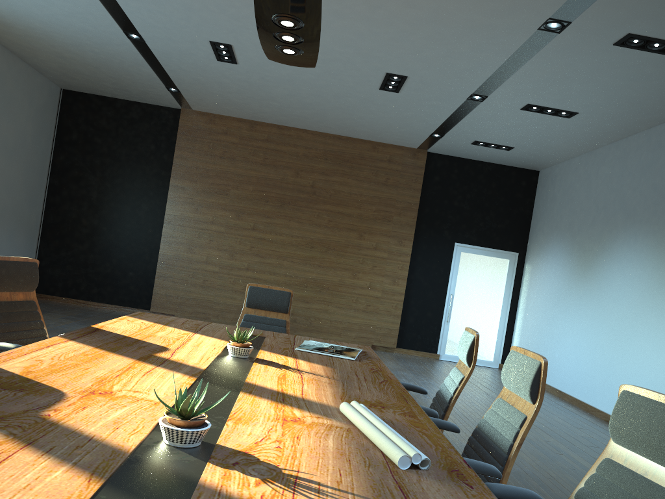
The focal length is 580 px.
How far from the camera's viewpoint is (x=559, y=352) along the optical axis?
871 centimetres

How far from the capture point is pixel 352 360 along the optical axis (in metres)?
3.60

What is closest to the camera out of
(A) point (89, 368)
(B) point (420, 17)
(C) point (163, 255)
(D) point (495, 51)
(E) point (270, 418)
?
(E) point (270, 418)

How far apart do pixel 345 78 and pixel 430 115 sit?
161 cm

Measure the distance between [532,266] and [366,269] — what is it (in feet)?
9.67

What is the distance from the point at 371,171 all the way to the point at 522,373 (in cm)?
810

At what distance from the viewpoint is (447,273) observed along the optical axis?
34.5 ft

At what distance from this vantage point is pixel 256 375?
2.70m

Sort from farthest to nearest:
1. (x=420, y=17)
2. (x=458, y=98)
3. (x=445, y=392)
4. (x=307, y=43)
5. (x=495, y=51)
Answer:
(x=458, y=98)
(x=495, y=51)
(x=420, y=17)
(x=445, y=392)
(x=307, y=43)

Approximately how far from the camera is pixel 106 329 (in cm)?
331

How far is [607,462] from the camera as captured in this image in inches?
76.3

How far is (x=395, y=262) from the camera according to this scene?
34.0ft

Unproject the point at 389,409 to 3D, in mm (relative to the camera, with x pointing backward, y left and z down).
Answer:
(-2447, -242, 565)

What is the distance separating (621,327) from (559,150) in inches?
124

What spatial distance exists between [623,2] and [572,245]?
16.2ft

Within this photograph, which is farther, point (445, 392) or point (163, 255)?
point (163, 255)

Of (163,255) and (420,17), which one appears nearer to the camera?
(420,17)

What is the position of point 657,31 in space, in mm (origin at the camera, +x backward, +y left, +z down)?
(-4778, -2700, -2031)

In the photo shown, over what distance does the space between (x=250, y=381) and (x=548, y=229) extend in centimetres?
840

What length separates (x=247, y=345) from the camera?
3.13 meters

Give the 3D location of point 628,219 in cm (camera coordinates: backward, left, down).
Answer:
(-740, -381, -72)

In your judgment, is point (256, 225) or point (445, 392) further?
point (256, 225)

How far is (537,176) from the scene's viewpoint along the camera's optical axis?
10583mm
